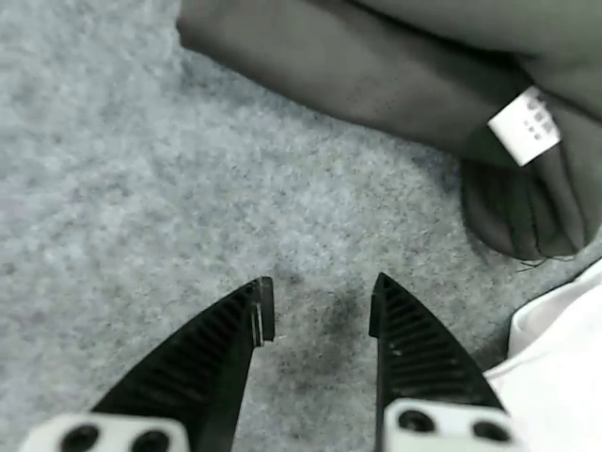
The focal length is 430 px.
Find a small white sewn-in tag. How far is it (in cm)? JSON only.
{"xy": [524, 125], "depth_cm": 10.2}
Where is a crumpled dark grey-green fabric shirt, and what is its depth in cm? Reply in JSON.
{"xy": [376, 66], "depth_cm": 10.4}
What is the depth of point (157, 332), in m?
0.128
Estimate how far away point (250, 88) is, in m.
0.114
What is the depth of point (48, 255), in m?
0.117
